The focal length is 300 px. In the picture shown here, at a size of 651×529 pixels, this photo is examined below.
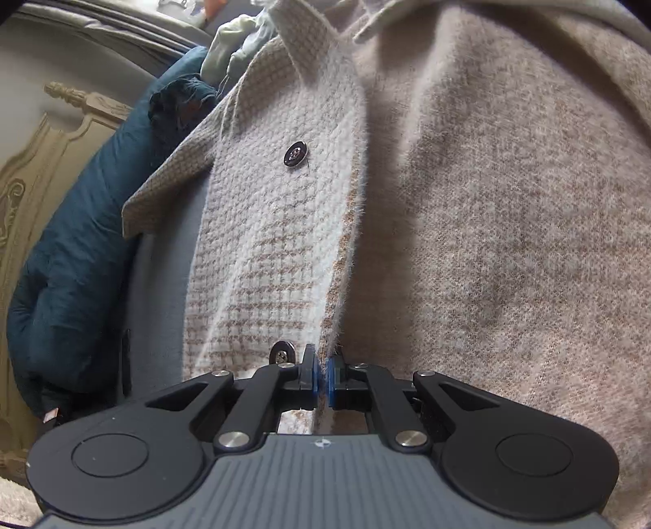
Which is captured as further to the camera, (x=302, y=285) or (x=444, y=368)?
(x=302, y=285)

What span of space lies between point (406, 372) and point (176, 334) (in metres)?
0.350

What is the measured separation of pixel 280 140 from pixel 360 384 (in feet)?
0.915

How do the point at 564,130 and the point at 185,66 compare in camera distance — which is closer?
the point at 564,130

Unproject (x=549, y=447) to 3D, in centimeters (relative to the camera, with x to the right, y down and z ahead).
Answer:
(5.0, 3.7, 4.5)

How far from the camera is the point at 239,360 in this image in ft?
0.789

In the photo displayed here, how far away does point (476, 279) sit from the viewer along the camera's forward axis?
0.464ft

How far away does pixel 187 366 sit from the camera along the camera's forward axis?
31.5 cm

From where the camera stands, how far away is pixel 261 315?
0.228 meters

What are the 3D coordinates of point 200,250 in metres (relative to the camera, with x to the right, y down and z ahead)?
(-0.149, -0.035, 0.347)

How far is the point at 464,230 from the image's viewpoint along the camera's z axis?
15.1cm

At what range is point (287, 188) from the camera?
261 mm

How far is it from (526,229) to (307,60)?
0.208 meters

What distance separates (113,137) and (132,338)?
2.307 feet

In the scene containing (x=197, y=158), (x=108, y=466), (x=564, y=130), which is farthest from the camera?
(x=197, y=158)

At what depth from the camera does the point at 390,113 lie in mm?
211

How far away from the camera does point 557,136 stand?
11.2 cm

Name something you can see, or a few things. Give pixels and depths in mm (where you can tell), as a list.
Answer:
- carved cream headboard [36,162]
- deep blue quilted duvet [77,244]: 655 mm
